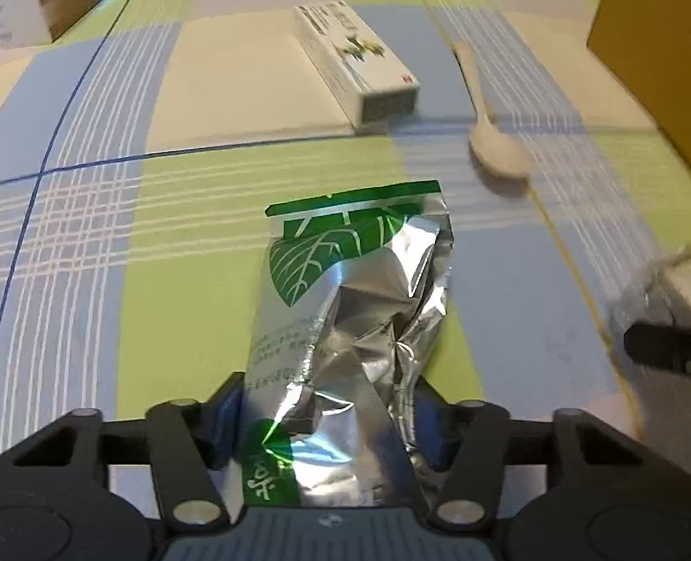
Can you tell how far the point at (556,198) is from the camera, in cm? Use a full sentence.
The distance between the lens and the point at (556,198) is 23.2 centimetres.
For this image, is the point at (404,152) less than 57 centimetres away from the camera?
Yes
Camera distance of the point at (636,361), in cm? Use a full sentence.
Seen from the camera, the point at (636,361) lies at a depth of 15.8 centimetres.
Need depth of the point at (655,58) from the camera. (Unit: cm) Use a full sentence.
The camera is separated from the point at (655,58) by 26.0 centimetres.
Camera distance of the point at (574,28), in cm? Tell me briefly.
The depth of the point at (574,28) is 35.8 centimetres.
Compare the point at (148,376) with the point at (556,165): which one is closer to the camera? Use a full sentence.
Of the point at (148,376) and the point at (556,165), the shallower in depth is the point at (148,376).
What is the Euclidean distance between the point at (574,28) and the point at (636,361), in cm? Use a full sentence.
The real-world distance between the point at (574,28) and the point at (636,361) is approximately 36.5 centimetres.
